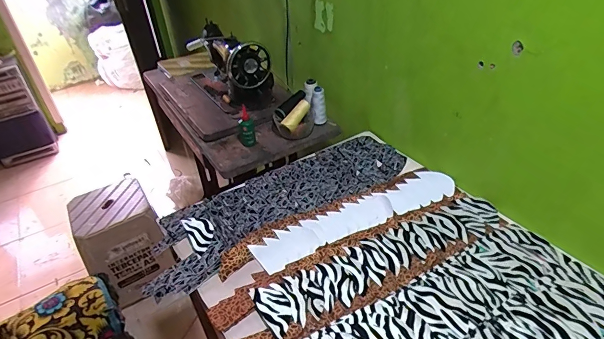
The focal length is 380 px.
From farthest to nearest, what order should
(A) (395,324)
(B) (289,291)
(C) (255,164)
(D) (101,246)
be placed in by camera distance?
(D) (101,246)
(C) (255,164)
(B) (289,291)
(A) (395,324)

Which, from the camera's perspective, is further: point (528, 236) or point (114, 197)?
point (114, 197)

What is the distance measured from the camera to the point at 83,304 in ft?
3.802

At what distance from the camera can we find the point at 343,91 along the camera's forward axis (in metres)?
1.225

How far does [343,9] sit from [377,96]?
0.260 m

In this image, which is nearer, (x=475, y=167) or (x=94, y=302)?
(x=475, y=167)

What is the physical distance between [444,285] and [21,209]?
7.960 ft

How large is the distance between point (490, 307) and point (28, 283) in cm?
194.1

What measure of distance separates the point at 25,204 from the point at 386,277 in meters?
2.363

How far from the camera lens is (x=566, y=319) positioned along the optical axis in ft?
1.965

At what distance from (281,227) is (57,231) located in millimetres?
1918

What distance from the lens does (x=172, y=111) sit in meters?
1.443

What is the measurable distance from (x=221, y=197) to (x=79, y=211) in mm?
907

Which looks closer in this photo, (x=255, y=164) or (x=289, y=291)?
(x=289, y=291)

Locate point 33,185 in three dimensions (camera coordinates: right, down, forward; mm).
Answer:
(-1711, 100, 2416)

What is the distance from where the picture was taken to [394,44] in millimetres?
933

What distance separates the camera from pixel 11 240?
6.835 ft

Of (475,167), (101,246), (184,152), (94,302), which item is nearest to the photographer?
(475,167)

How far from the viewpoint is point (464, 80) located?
776 mm

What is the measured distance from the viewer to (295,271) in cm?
71.5

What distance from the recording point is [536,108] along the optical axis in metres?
0.695

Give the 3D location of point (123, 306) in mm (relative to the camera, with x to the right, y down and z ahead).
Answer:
(-740, 570, 1574)

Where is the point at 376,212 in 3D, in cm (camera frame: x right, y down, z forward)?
(16.2, 9.4, 82.5)
